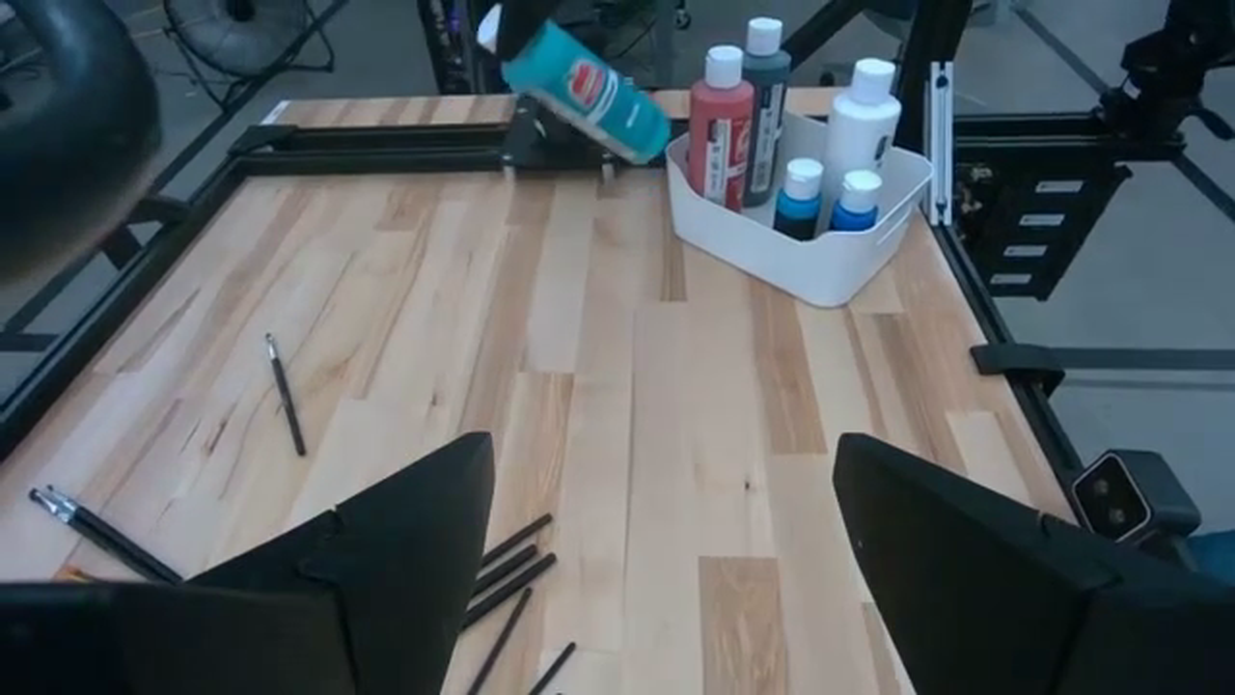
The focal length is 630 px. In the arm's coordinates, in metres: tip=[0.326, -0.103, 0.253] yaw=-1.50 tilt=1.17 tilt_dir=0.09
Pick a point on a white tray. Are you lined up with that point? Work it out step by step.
White tray: at (821, 261)
Going straight down, the gripper lands: below the image
Gap right in the image ≈ 0.133 m
Gap up in the image ≈ 0.333 m
Image right, in the arm's axes = (cos(yaw), sin(yaw)) = (cos(-1.50), sin(-1.50)) = (0.071, -0.997)
Image up, in the arm's axes = (-sin(yaw), cos(yaw)) = (0.997, 0.071)
Move = gap right × image right + gap up × image up = 0.133 × (0.071, -0.997) + 0.333 × (0.997, 0.071) = (0.341, -0.109) m
New position = tip + move = (0.326, -0.103) + (0.341, -0.109) = (0.667, -0.212) m
Length of the move = √(0.341² + (-0.109)²) = 0.358 m
Lined up (within 0.02 m)? 0.358 ≥ 0.02, so no
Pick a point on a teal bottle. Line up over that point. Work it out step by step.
Teal bottle: at (589, 87)
Going straight down, the gripper lands: below the image
Gap right in the image ≈ -0.038 m
Gap up in the image ≈ 0.394 m
Image right, in the arm's axes = (cos(yaw), sin(yaw)) = (cos(-1.50), sin(-1.50)) = (0.071, -0.997)
Image up, in the arm's axes = (-sin(yaw), cos(yaw)) = (0.997, 0.071)
Move = gap right × image right + gap up × image up = -0.038 × (0.071, -0.997) + 0.394 × (0.997, 0.071) = (0.390, 0.066) m
New position = tip + move = (0.326, -0.103) + (0.390, 0.066) = (0.716, -0.037) m
Length of the move = √(0.390² + 0.066²) = 0.396 m
Lined up already (within 0.02 m)? 0.396 ≥ 0.02, so no
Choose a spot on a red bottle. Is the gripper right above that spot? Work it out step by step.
Red bottle: at (722, 132)
Going straight down, the gripper lands: below the image
Gap right in the image ≈ 0.064 m
Gap up in the image ≈ 0.417 m
Image right, in the arm's axes = (cos(yaw), sin(yaw)) = (cos(-1.50), sin(-1.50)) = (0.071, -0.997)
Image up, in the arm's axes = (-sin(yaw), cos(yaw)) = (0.997, 0.071)
Move = gap right × image right + gap up × image up = 0.064 × (0.071, -0.997) + 0.417 × (0.997, 0.071) = (0.420, -0.034) m
New position = tip + move = (0.326, -0.103) + (0.420, -0.034) = (0.746, -0.137) m
Length of the move = √(0.420² + (-0.034)²) = 0.421 m
Lined up (within 0.02 m)? 0.421 ≥ 0.02, so no
